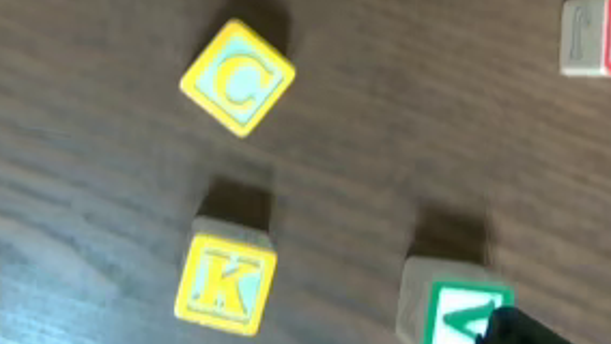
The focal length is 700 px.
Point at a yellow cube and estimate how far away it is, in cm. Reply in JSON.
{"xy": [239, 76], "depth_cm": 24.0}
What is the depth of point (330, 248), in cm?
27.4
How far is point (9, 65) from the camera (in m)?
0.267
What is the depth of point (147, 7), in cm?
26.9
